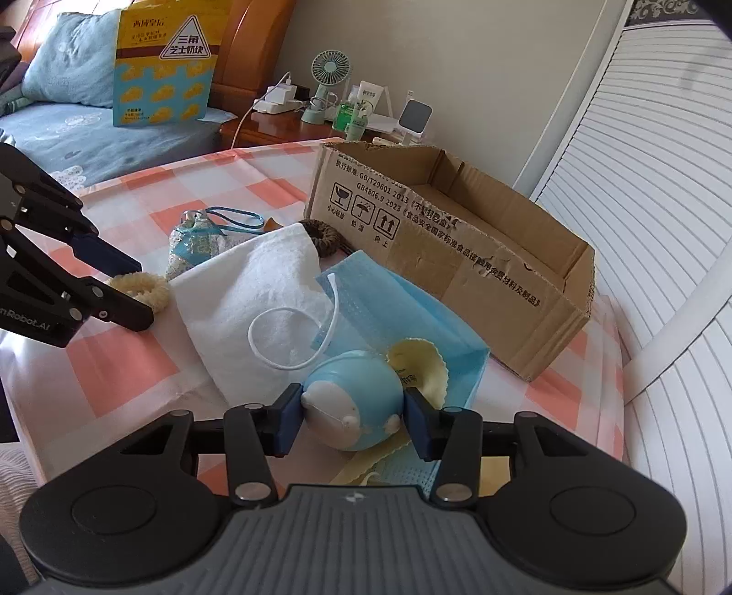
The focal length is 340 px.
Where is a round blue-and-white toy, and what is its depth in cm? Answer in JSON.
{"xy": [352, 399], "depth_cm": 12.0}
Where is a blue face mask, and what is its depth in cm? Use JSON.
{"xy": [382, 308], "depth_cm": 15.7}
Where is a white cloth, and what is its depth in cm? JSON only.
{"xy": [273, 269], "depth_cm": 19.6}
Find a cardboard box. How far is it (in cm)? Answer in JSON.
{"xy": [433, 219], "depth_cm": 23.3}
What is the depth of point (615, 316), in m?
0.43
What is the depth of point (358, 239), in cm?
28.4
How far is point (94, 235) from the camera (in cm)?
16.0
